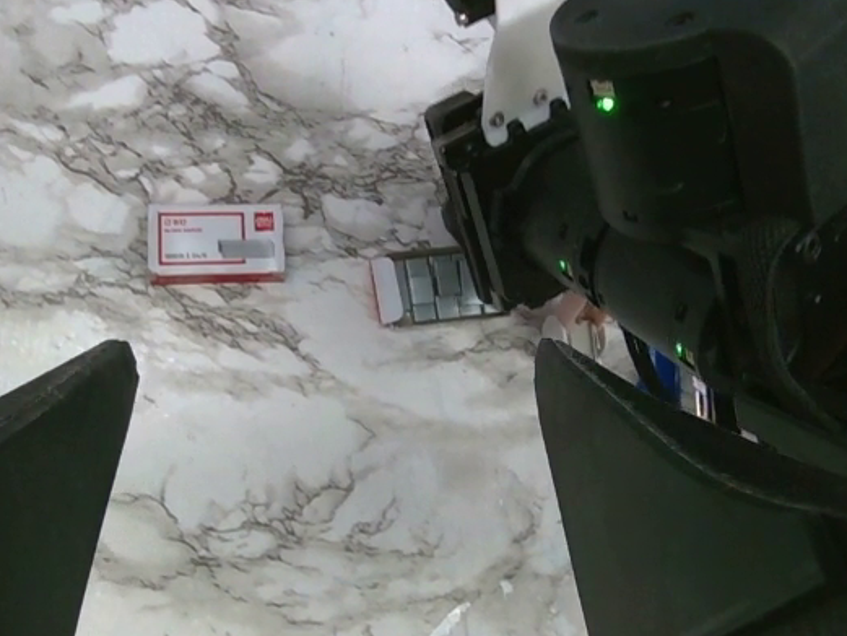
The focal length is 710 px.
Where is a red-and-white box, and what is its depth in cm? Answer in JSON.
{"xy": [215, 241], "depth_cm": 35.6}
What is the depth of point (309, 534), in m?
0.356
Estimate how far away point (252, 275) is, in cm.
36.1
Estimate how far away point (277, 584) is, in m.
0.349
